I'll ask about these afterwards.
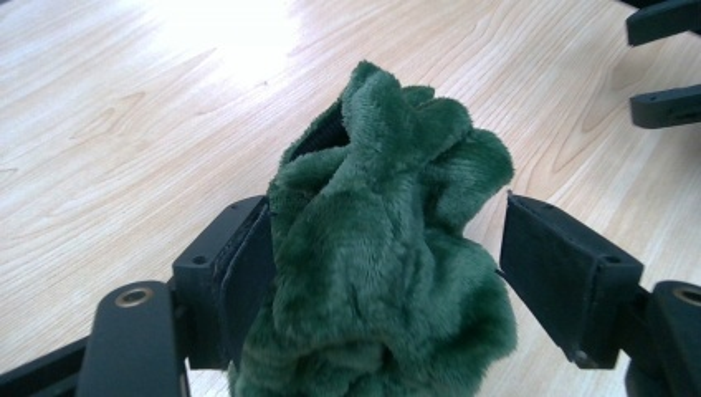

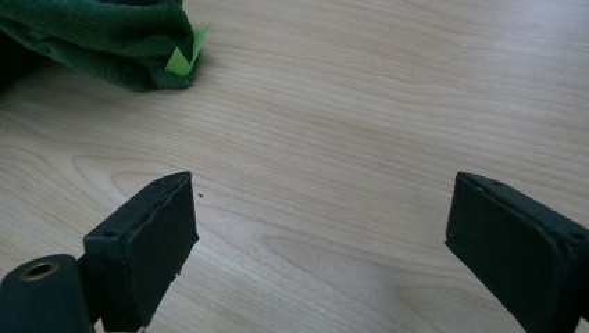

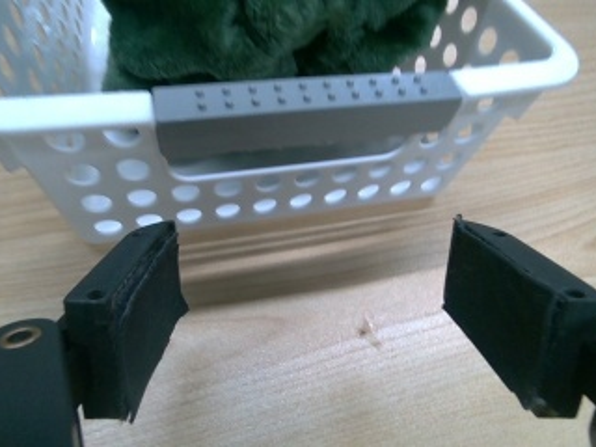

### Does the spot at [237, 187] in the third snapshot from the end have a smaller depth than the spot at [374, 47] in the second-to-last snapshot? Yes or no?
no

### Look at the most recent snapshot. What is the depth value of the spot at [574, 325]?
0.070 m

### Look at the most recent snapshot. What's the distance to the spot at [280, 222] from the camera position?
0.170 m

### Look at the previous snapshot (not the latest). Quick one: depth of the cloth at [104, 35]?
0.154 m

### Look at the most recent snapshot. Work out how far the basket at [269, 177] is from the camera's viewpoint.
0.138 m

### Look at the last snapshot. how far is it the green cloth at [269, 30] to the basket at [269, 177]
0.046 m

